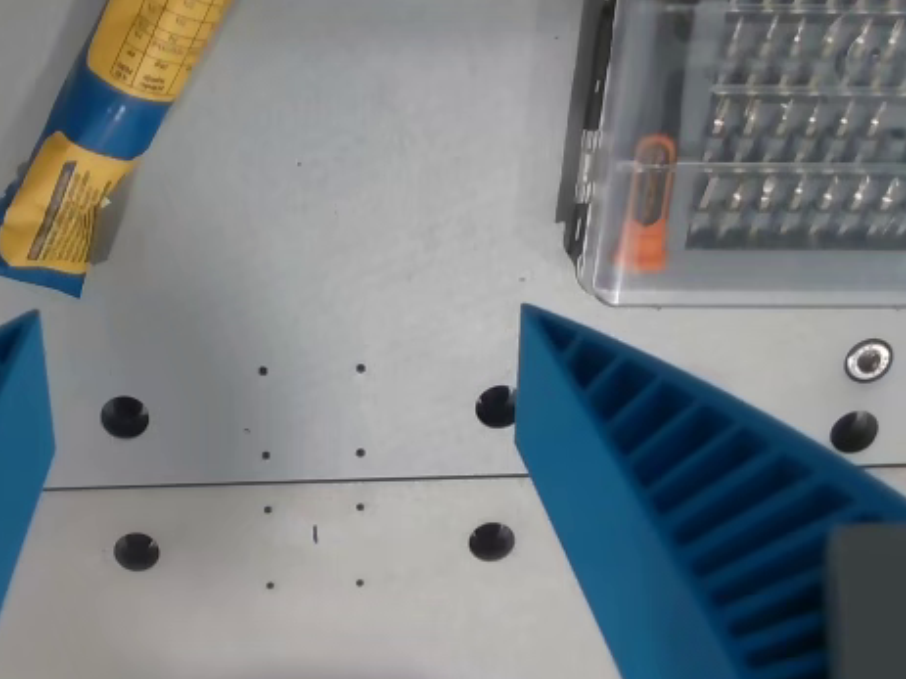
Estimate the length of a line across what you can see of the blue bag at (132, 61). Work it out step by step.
Real size: about 3.1 cm
Edges: (90, 39), (183, 88)
Size in pixels = sqrt((183 - 90)^2 + (88 - 39)^2) = 105 px
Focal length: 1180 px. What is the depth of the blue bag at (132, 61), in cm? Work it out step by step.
Distance = focal length * real size / size in pixels = 1180 * 3.1 / 105 = 34.8 cm
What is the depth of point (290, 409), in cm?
44.9
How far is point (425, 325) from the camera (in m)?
0.434
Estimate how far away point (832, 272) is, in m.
0.409
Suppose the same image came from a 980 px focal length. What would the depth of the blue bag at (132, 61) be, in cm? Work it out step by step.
Distance = focal length * real size / size in pixels = 980 * 3.1 / 105 = 28.9 cm
